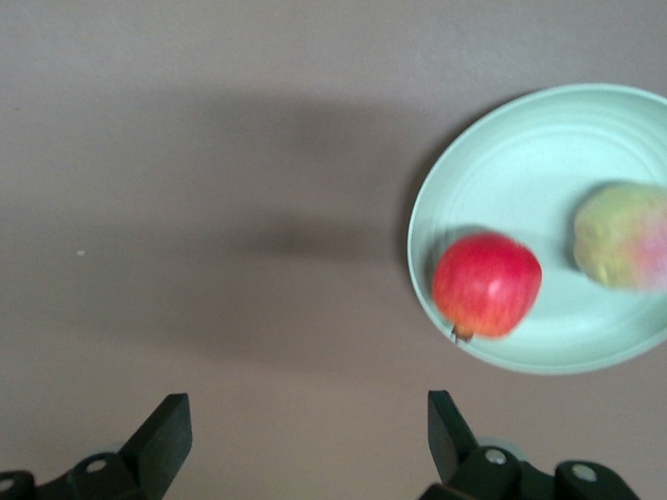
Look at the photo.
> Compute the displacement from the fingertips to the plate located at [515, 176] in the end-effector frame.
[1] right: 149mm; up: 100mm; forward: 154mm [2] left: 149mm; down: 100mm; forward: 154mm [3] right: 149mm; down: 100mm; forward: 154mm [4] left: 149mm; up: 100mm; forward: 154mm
1
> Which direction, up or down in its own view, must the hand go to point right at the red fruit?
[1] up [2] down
1
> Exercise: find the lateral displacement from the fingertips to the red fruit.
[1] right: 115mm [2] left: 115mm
1
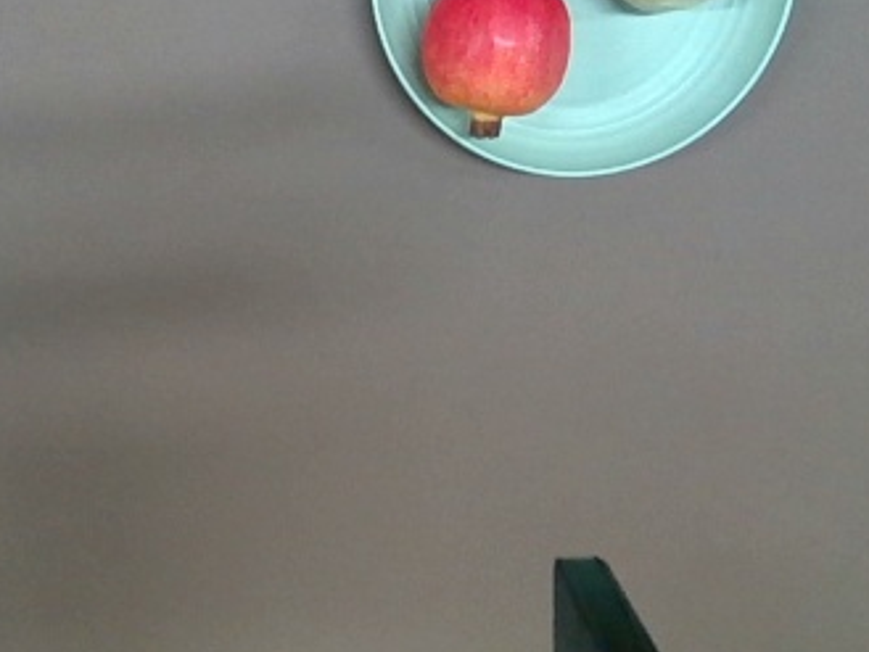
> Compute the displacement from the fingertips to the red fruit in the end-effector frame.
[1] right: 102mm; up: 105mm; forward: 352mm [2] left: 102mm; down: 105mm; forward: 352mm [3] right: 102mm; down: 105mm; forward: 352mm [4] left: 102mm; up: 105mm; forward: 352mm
1
